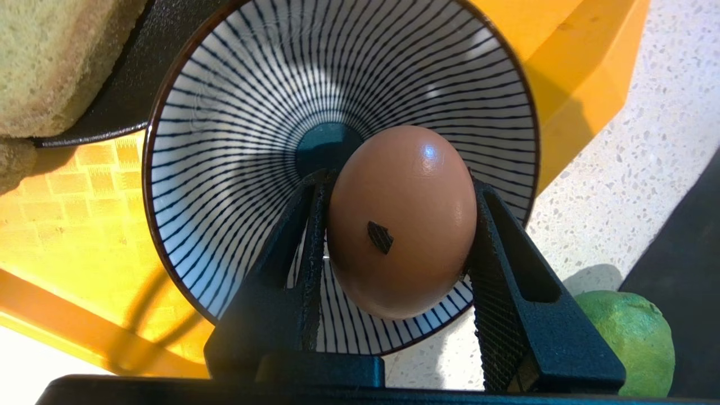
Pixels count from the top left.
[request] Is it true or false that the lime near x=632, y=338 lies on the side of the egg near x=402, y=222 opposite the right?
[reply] false
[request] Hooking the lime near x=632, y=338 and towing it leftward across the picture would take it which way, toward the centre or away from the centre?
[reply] toward the centre
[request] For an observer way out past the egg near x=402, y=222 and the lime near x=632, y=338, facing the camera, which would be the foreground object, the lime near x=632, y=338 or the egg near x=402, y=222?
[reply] the lime
